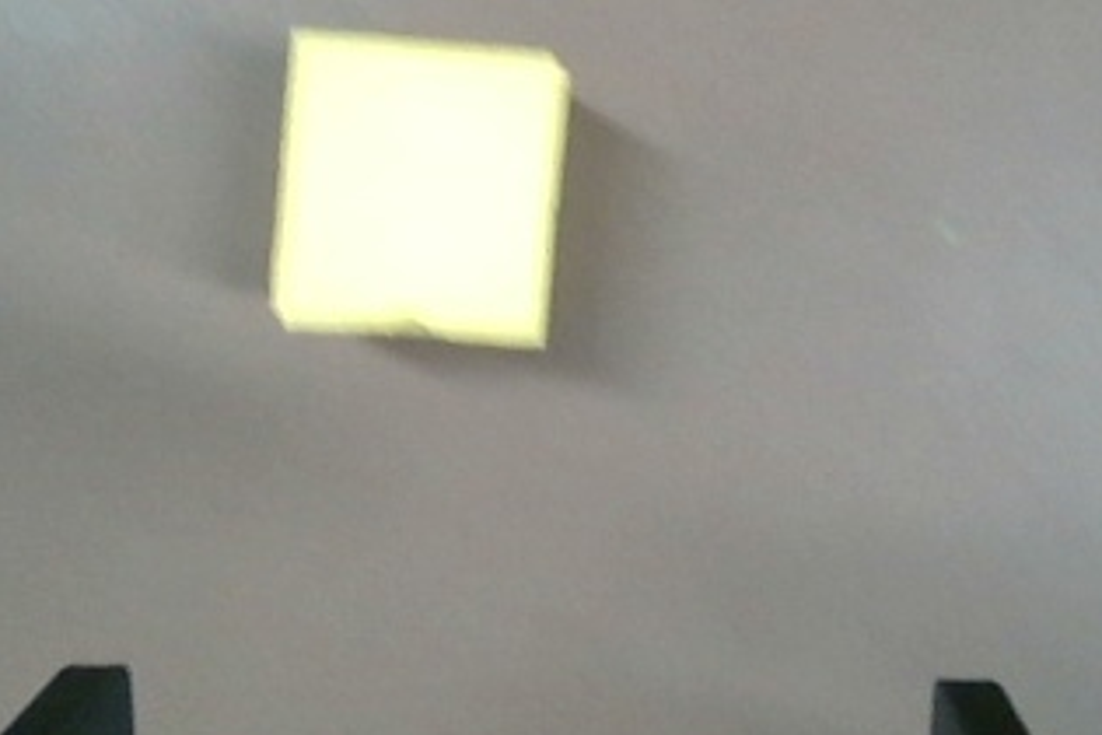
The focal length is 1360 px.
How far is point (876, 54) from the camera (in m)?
0.364
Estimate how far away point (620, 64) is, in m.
0.360
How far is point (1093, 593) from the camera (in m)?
0.367
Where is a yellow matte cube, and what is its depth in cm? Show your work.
Location: (418, 141)
Endpoints: (408, 335), (432, 42)
Apparent size = sqrt((432 - 408)^2 + (335 - 42)^2) = 294 px
True size: about 6.5 cm
Distance from the camera = focal length * true size / apparent size = 1360 * 6.5 / 294 = 30.1 cm
